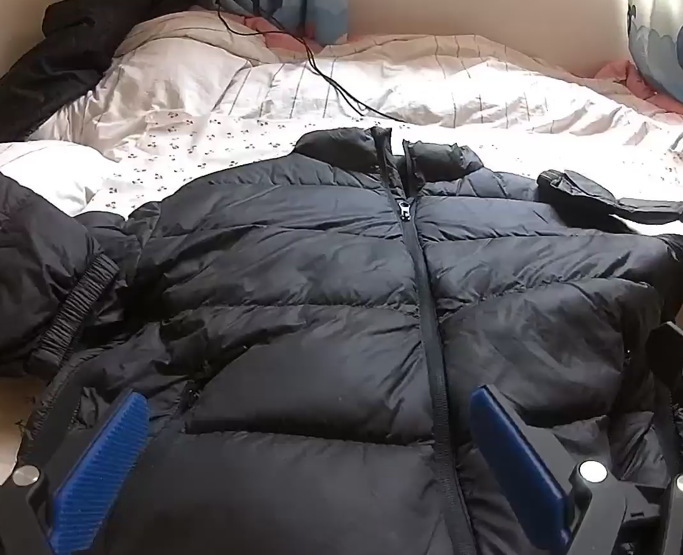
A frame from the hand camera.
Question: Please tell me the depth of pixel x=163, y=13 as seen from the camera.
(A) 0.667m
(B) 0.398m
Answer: (A)

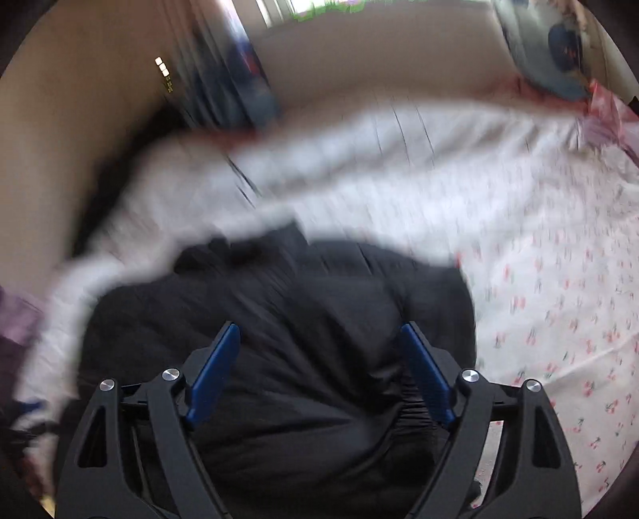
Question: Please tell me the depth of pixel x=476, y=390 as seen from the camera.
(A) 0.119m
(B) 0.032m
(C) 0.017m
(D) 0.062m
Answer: (D)

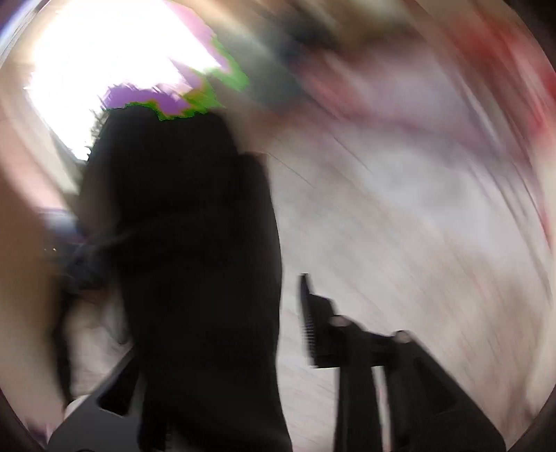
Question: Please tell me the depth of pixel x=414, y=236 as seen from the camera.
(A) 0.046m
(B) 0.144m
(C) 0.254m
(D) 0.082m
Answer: (C)

